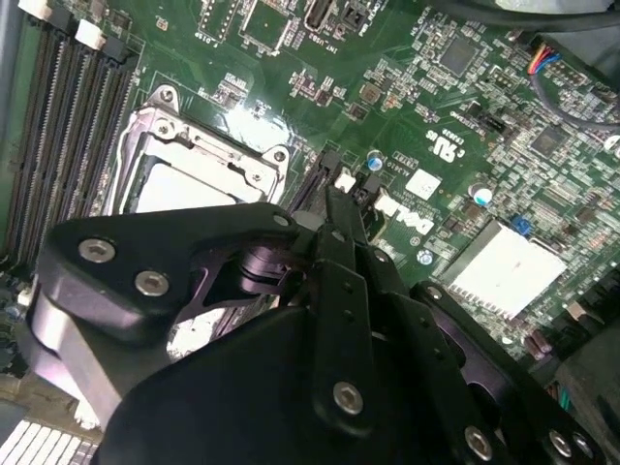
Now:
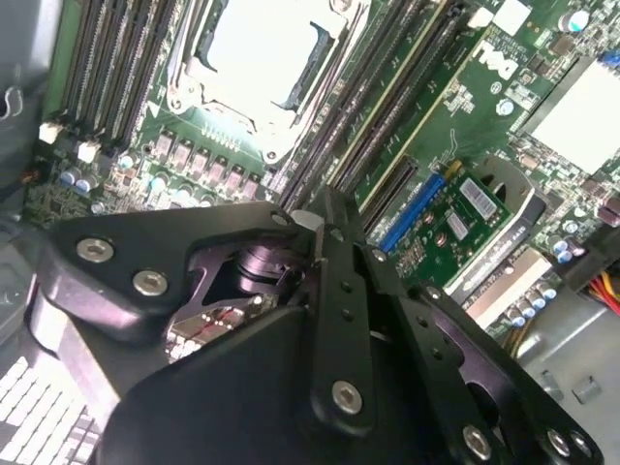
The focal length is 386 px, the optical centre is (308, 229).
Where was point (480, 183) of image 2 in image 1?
hidden
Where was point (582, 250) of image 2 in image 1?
hidden
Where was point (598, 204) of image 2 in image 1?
[524, 334]
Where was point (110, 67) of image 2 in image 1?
[46, 222]
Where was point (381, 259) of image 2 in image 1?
on the gripper
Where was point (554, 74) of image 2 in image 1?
[469, 231]
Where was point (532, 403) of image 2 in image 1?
on the gripper
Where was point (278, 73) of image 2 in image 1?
hidden
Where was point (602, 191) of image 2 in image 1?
[526, 324]
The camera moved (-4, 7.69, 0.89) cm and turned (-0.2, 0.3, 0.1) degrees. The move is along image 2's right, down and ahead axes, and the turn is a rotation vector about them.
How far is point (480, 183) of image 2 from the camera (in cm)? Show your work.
Match in image 1: hidden, so can't triangulate
Depth by eye ≈ 17.5 cm
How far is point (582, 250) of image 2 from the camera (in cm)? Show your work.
Match in image 1: hidden, so can't triangulate
Depth by eye ≈ 22.3 cm
